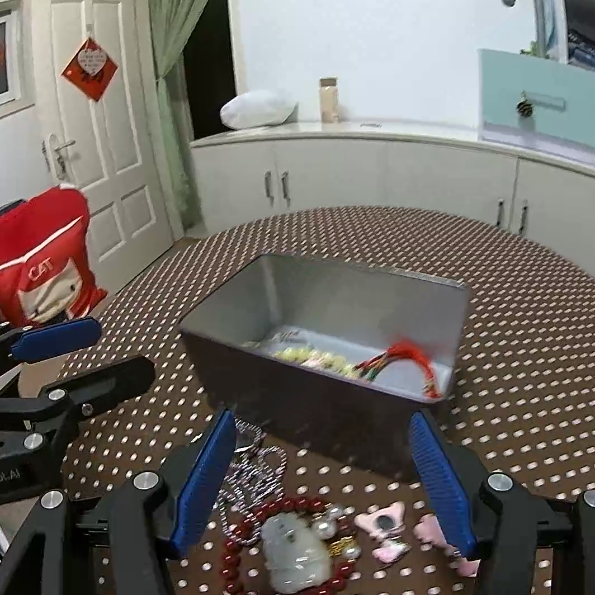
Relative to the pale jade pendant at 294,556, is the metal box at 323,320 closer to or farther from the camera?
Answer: farther
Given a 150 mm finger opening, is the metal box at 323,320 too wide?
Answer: no
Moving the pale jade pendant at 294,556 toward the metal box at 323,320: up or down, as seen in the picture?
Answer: up
